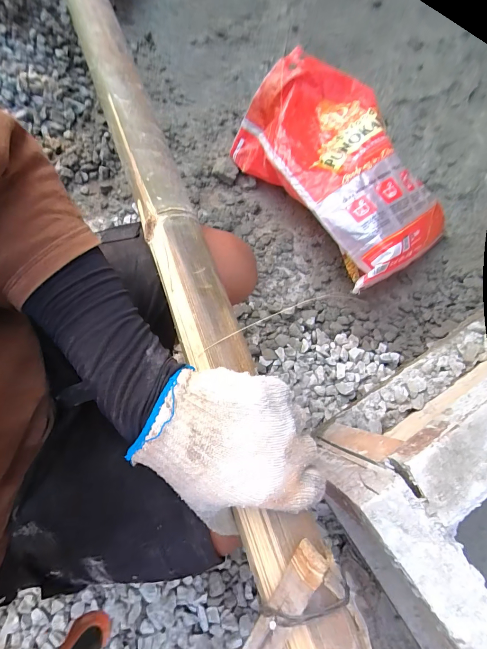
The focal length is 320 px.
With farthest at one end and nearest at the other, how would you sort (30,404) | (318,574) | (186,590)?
(186,590) → (30,404) → (318,574)

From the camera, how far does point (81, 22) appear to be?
0.374 metres

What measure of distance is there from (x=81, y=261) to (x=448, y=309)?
2.601ft

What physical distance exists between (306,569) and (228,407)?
0.394 feet

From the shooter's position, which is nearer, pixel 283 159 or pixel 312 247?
pixel 283 159

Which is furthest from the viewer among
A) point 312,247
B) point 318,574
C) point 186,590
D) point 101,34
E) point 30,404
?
point 312,247

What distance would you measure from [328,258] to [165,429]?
2.189 feet

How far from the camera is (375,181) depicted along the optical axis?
0.633 meters

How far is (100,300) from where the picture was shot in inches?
9.37

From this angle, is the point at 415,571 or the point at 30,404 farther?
the point at 30,404

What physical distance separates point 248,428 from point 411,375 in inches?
18.59

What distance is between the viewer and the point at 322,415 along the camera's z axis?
25.01 inches

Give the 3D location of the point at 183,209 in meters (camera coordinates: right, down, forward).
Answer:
(-0.060, -0.116, 0.320)

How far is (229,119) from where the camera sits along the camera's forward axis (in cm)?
90.1

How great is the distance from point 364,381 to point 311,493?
0.468m

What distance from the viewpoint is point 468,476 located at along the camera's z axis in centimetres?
28.5

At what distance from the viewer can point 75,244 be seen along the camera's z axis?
24.1 centimetres

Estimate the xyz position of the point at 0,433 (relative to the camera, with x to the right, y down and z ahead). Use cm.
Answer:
(-20.6, 9.3, 26.9)

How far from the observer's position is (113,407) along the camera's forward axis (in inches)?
8.90

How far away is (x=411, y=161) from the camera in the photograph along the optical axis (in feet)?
2.940

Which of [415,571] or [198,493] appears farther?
[415,571]

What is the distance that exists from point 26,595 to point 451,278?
43.34 inches

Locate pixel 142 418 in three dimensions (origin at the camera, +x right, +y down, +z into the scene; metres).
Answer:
(-0.070, 0.065, 0.221)
